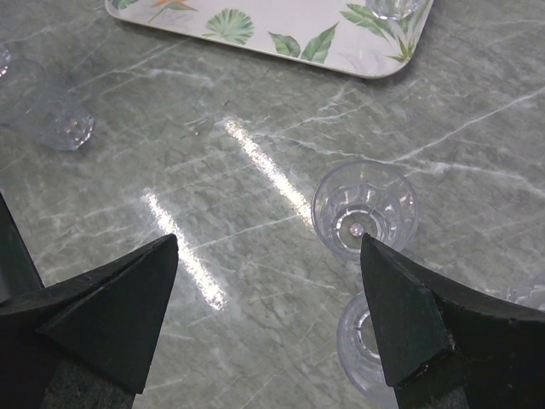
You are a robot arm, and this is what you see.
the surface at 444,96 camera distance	37.4 cm.
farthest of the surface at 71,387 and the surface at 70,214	The surface at 70,214.
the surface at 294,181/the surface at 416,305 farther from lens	The surface at 294,181.
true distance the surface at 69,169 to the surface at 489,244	49.9 cm.
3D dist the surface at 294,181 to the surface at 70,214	28.3 cm.
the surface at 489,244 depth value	32.4 cm.
